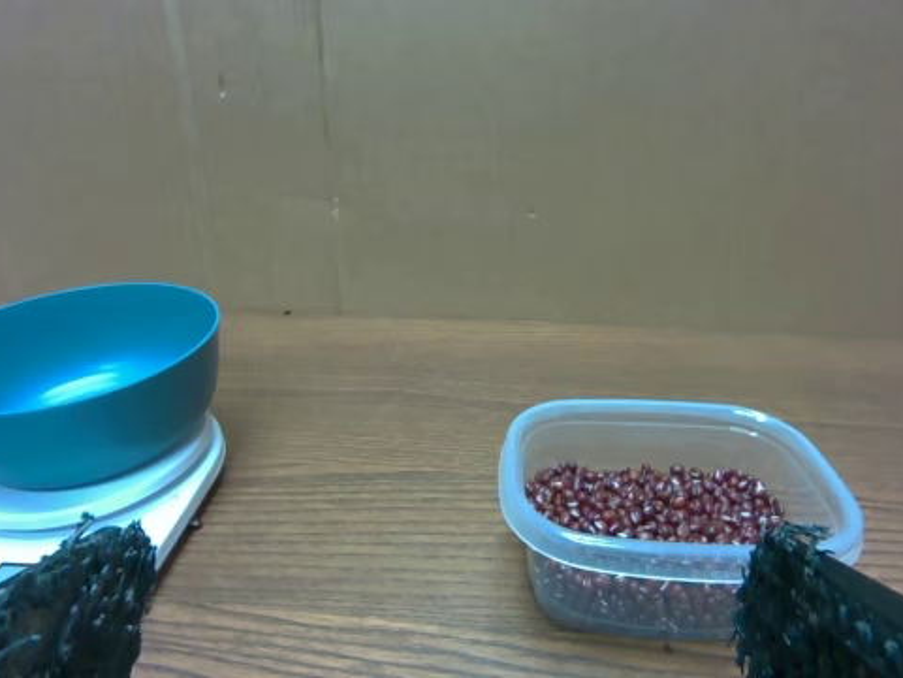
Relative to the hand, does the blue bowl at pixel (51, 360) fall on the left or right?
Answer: left
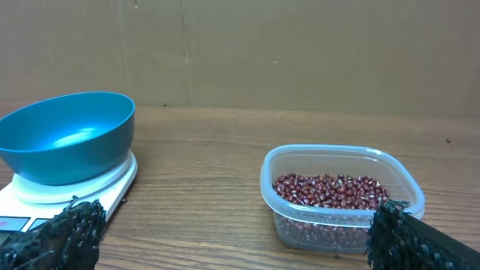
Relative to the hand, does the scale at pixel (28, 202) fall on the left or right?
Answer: left
